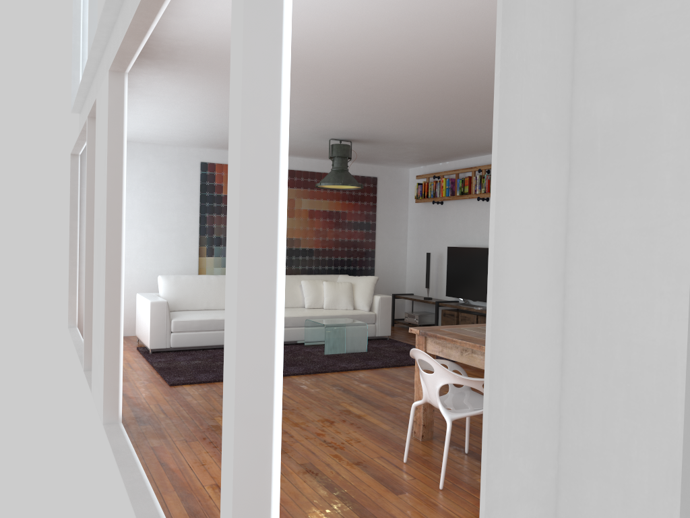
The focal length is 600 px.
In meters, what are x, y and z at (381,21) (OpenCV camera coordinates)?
(0.20, -1.30, 3.27)

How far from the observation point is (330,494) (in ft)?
10.0

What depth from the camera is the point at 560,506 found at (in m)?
0.60

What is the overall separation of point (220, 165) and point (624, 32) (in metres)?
7.98

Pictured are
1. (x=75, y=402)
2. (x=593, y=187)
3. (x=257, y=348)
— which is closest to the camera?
(x=593, y=187)

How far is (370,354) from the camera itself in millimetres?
6821

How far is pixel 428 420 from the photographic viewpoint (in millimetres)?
3939

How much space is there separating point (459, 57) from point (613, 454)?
3673 millimetres

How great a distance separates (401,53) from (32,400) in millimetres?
6804

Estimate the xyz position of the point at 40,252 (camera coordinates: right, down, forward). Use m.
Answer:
(-4.32, -0.09, 8.48)

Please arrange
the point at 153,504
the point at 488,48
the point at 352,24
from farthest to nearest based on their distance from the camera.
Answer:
the point at 488,48, the point at 352,24, the point at 153,504

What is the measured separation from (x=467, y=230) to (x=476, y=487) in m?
5.47

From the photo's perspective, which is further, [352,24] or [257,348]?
[352,24]

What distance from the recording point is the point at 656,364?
1.68 feet

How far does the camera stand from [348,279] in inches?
321

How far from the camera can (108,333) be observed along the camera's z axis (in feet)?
11.6

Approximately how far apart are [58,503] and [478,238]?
6.31 meters

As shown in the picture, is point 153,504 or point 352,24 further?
point 352,24

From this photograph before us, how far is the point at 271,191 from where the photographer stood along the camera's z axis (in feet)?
4.15

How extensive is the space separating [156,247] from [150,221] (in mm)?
352

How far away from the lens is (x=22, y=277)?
8282 millimetres

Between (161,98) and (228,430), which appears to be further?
(161,98)

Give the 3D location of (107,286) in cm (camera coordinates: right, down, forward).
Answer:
(-141, 17, 354)
